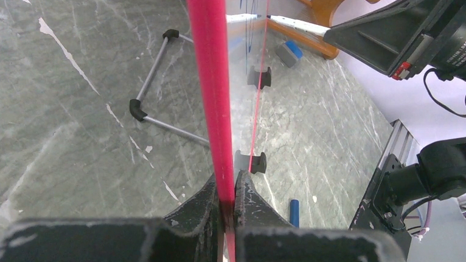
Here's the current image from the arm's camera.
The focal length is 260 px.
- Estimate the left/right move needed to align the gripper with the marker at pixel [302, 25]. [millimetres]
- Right 71 millimetres.
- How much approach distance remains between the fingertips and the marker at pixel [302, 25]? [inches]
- 8.4 inches.
